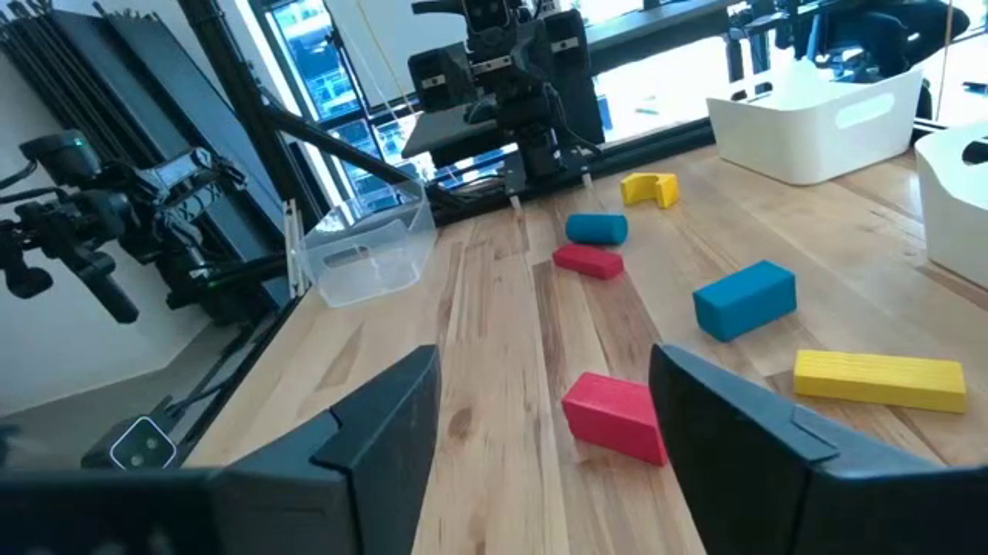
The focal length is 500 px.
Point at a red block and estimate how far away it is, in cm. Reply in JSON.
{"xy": [609, 409], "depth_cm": 28.0}
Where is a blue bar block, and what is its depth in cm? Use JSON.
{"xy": [749, 299], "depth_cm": 33.2}
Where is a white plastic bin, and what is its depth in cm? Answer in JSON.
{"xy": [805, 141], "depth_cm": 47.9}
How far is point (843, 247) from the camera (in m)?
0.391
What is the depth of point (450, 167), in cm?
110.6
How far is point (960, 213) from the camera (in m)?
0.301
